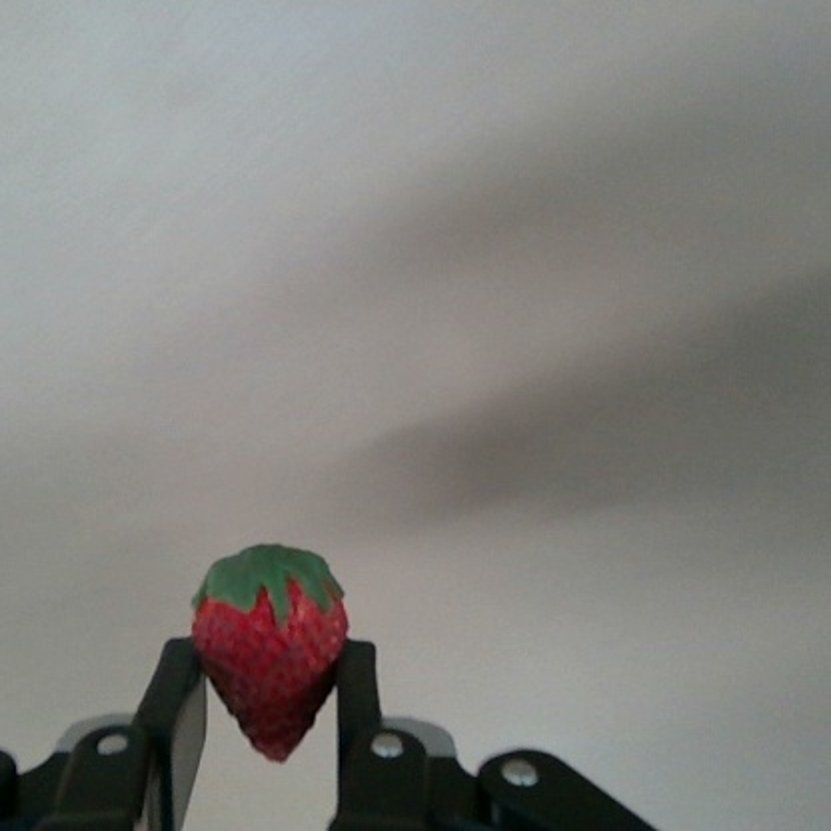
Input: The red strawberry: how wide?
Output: roughly 2.8 cm
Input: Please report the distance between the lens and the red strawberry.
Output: roughly 14.2 cm
